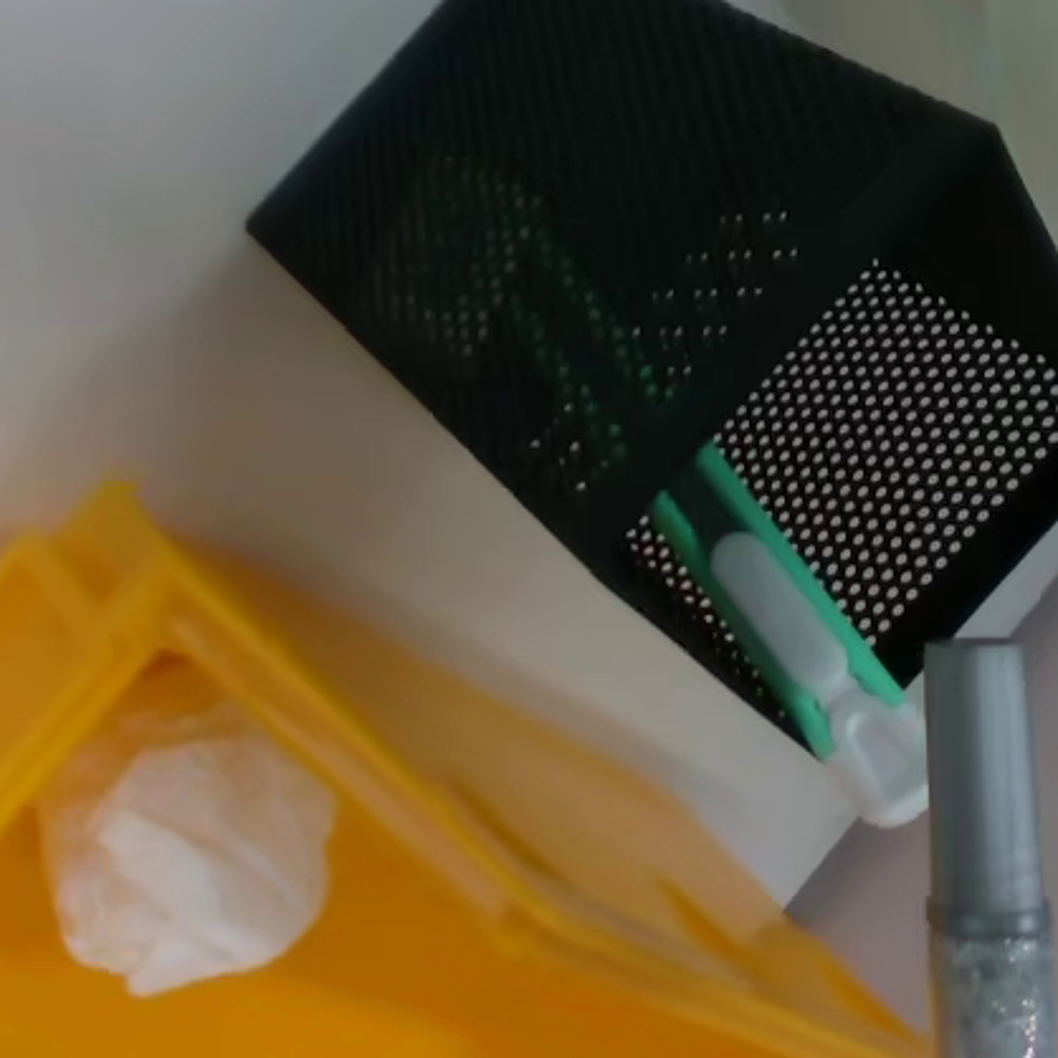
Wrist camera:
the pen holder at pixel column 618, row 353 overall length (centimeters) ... 12.9
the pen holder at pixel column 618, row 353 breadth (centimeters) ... 7.0
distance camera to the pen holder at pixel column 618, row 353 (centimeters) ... 19.3
